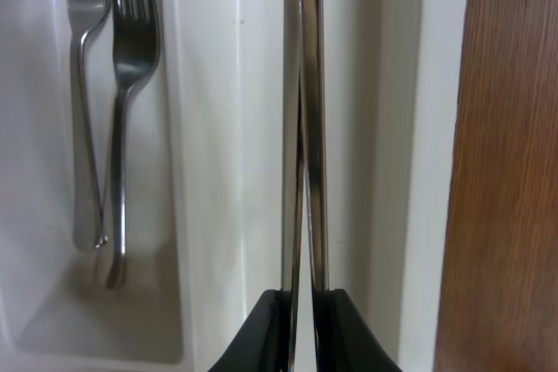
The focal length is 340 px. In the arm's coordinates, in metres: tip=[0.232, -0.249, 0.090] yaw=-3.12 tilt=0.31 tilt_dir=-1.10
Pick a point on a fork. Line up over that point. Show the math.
Fork: at (137, 74)
Spot straight below the gripper: (330, 222)
Error right in the picture ~ -0.106 m
Error up in the picture ~ 0.078 m
Picture right, in the arm's axes = (cos(yaw), sin(yaw)) = (cos(-3.12), sin(-3.12)) = (-1.000, -0.022)
Picture up, in the arm's axes = (-sin(yaw), cos(yaw)) = (0.022, -1.000)
Move = error right * picture right + error up * picture up = -0.106 * (-1.000, -0.022) + 0.078 * (0.022, -1.000) = (0.108, -0.076) m
New position = tip + move = (0.232, -0.249) + (0.108, -0.076) = (0.340, -0.325) m
Distance to move = sqrt(0.108**2 + (-0.076)**2) = 0.132 m
Lined up to begin with (within 0.02 m)? 0.132 >= 0.02, so no
